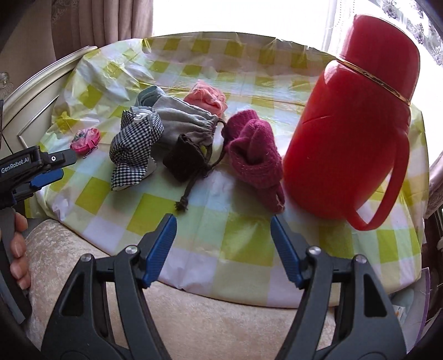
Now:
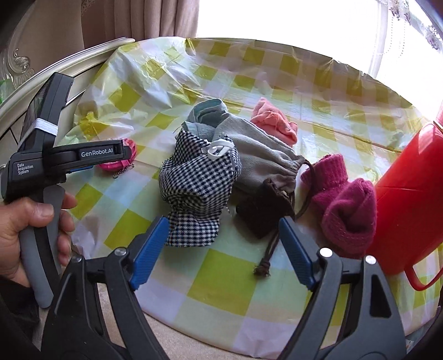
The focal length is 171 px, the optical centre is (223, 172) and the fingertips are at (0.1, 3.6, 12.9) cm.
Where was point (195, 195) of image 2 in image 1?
[126, 148]
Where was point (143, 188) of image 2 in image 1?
[103, 160]
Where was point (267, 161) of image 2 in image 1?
[186, 123]
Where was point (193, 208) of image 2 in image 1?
[126, 158]
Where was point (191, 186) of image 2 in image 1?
[123, 143]
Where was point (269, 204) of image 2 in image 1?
[182, 152]
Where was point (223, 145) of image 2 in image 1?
[144, 112]
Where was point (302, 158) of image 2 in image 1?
[215, 117]
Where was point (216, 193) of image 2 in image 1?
[139, 145]
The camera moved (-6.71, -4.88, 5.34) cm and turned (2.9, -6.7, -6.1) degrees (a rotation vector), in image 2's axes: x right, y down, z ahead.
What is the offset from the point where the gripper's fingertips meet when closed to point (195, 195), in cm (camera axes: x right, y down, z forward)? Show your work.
Same point in image 1: (126, 148)
Lens distortion: too large to triangulate
Depth: about 13.2 cm
Right of the camera = (x - centre x) * depth / focal length = (195 - 223) * 13.2 / 171 = -2.2 cm
Down from the camera = (y - centre y) * depth / focal length = (195 - 172) * 13.2 / 171 = 1.8 cm
From the fingertips = (right, down, depth) - fingertips = (-2.2, 1.8, 13.2) - (0.1, 3.6, 12.9) = (-2.3, -1.8, 0.3) cm
Between the fingers? maybe
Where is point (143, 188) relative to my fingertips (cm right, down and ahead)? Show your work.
Same point in image 1: (103, 160)
Lens distortion: too large to triangulate
Depth: about 20.8 cm
Right of the camera: about -10.8 cm
Down from the camera: about 2.1 cm
From the fingertips = (right, down, depth) - fingertips = (-10.8, 2.1, 20.8) - (0.1, 3.6, 12.9) = (-10.9, -1.5, 7.9) cm
Between the fingers? no
